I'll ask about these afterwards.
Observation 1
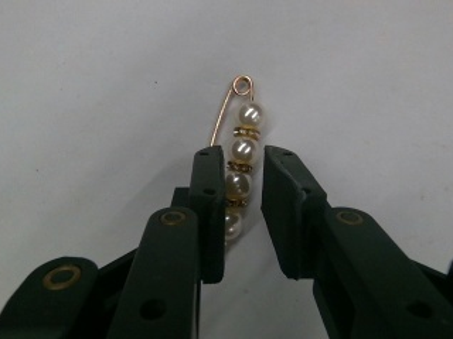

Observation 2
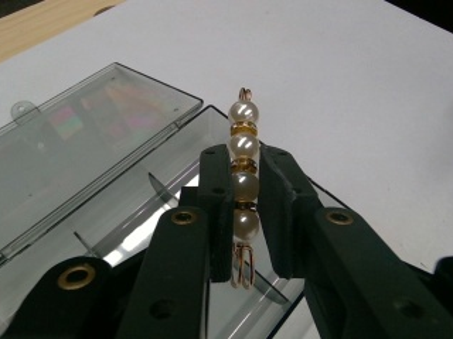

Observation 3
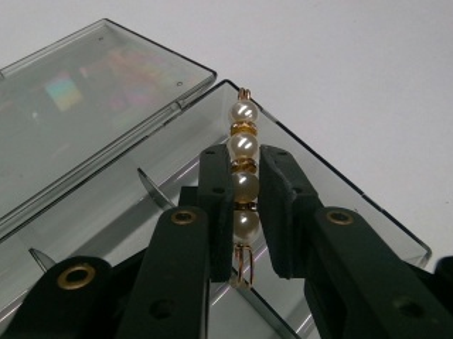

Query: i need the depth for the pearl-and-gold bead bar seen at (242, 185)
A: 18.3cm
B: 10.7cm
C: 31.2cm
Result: B
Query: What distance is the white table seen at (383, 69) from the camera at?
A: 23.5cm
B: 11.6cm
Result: A
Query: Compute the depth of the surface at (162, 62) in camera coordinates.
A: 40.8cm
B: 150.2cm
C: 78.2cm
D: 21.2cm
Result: D
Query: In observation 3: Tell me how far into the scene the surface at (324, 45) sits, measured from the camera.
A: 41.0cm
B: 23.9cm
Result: B
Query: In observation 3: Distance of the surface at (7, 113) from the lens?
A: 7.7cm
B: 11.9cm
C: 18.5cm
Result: C
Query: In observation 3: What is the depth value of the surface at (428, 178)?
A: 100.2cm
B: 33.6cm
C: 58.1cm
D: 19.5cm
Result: D
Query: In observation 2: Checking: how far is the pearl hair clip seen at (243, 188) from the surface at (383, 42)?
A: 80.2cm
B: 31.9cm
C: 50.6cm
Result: B
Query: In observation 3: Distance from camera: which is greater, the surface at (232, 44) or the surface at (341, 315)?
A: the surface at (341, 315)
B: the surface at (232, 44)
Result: B
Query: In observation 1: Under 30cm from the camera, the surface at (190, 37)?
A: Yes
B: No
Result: A
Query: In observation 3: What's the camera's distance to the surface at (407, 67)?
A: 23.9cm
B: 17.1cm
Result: A
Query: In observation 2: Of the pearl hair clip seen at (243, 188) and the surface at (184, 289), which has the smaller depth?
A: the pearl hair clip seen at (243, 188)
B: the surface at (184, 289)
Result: B
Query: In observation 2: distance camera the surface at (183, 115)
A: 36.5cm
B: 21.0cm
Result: B
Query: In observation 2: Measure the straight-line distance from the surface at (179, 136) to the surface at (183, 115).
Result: 1.5cm
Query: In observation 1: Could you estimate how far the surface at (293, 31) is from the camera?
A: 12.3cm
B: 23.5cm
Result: A
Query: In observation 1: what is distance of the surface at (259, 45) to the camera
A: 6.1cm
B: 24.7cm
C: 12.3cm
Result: C
